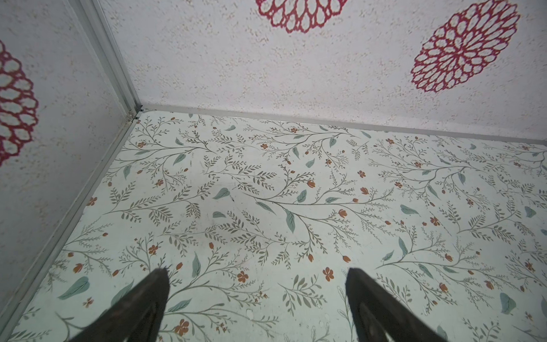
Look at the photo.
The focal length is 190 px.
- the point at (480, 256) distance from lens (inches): 12.5
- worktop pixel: (295, 183)
